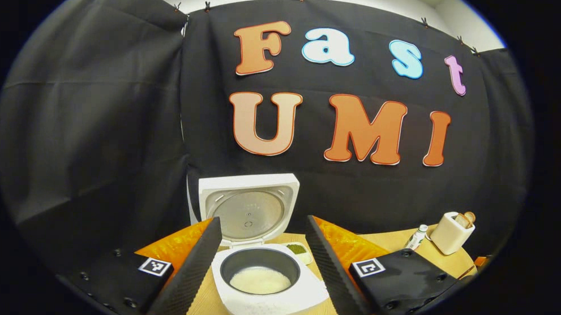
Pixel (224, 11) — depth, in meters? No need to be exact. 0.62 m.
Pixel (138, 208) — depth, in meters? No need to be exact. 0.54 m.
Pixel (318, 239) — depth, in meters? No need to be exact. 0.12 m.
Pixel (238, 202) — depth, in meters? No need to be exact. 0.37 m.
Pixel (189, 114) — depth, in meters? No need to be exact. 0.77 m.
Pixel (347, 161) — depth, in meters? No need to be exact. 0.73 m.
